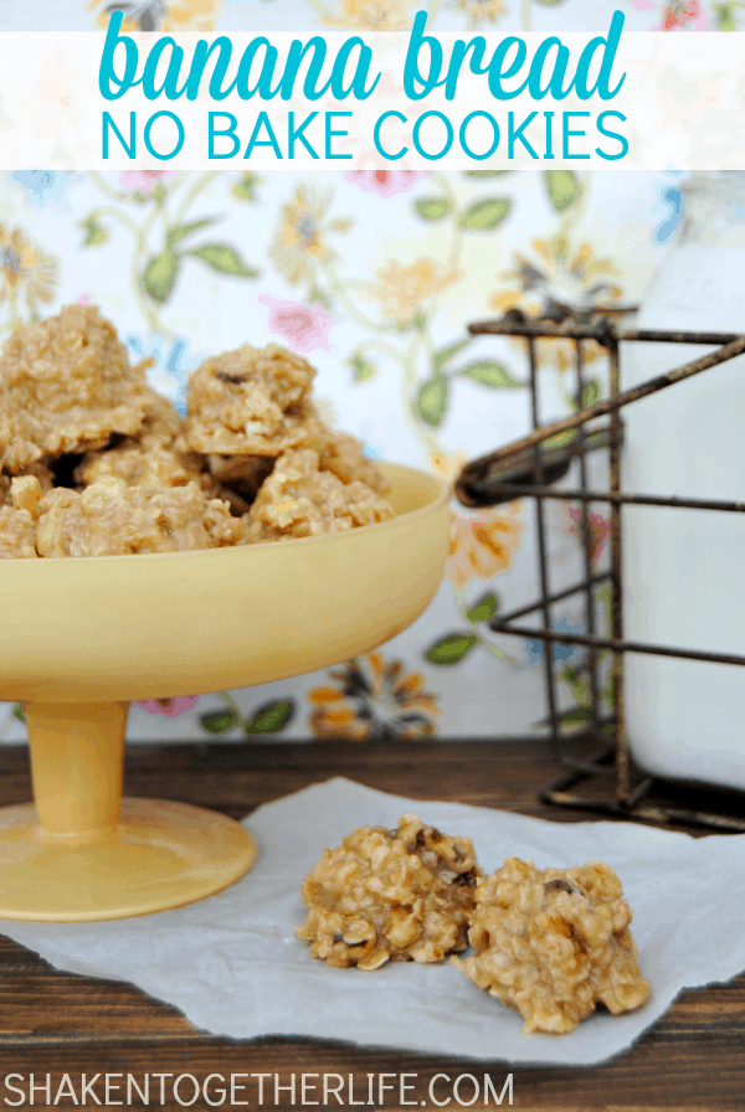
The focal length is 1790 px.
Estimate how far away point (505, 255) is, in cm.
65.5
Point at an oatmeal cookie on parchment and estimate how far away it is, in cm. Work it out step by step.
Position in the image: (555, 945)
Edges: (476, 895), (647, 999)
Span in pixels = sqrt((647 - 476)**2 + (999 - 895)**2) = 200 px
Real span ~ 5.2 cm
Distance from the camera = focal length * real span / span in pixels = 1790 * 5.2 / 200 = 46.5 cm
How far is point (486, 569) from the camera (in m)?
0.67
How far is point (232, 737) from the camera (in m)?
0.67
